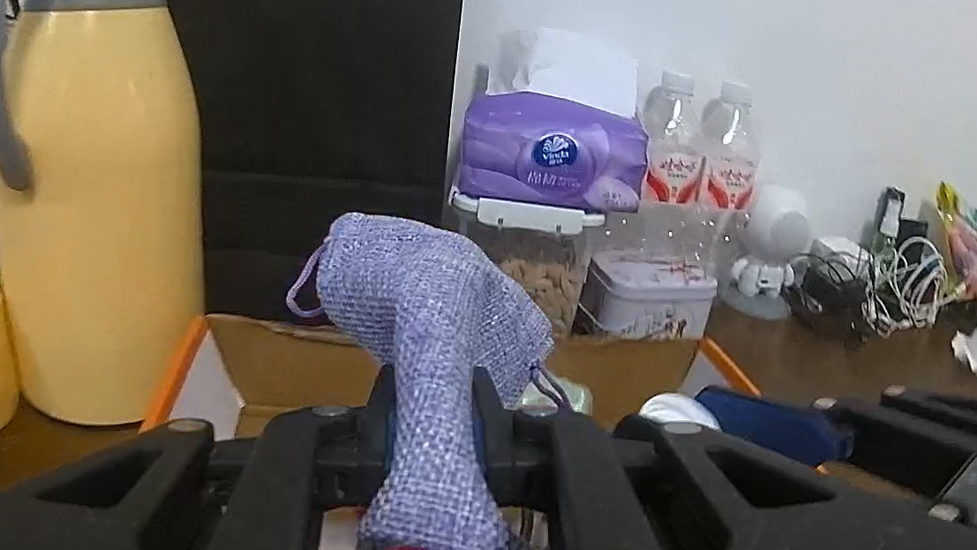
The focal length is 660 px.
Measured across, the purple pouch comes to 81mm.
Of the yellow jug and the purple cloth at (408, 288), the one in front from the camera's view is the purple cloth.
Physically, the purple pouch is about 137mm in length.
